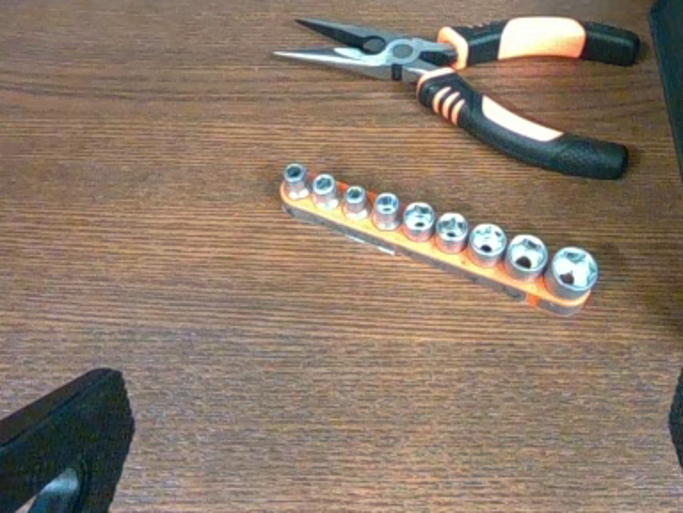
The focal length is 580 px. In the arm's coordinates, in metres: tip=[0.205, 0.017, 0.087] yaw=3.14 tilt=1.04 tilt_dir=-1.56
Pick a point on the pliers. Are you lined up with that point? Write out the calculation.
Pliers: pixel (386, 56)
Spot straight below the gripper: (407, 479)
Offset right in the image ~ -0.010 m
Offset up in the image ~ 0.172 m
Image right, in the arm's axes = (cos(yaw), sin(yaw)) = (cos(3.14), sin(3.14)) = (-1.000, 0.002)
Image up, in the arm's axes = (-sin(yaw), cos(yaw)) = (-0.002, -1.000)
Move = offset right * image right + offset up * image up = -0.010 * (-1.000, 0.002) + 0.172 * (-0.002, -1.000) = (0.010, -0.172) m
New position = tip + move = (0.205, 0.017) + (0.010, -0.172) = (0.215, -0.155) m
Distance to move = sqrt(0.010**2 + (-0.172)**2) = 0.172 m
Lined up (within 0.02 m)? 0.172 >= 0.02, so no
